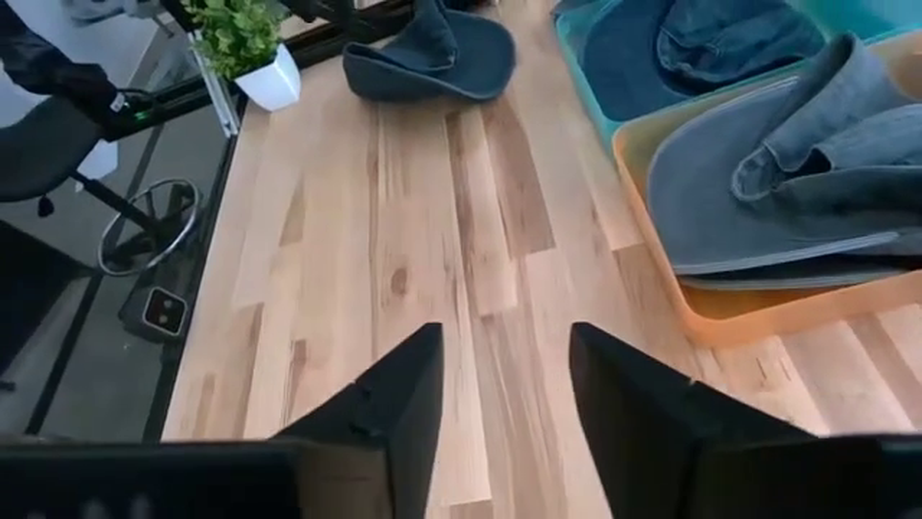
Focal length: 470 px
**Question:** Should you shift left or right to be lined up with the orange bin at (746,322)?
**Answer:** right

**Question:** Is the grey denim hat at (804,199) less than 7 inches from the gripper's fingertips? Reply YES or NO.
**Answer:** NO

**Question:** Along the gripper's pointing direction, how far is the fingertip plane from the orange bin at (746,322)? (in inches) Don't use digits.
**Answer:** seven inches

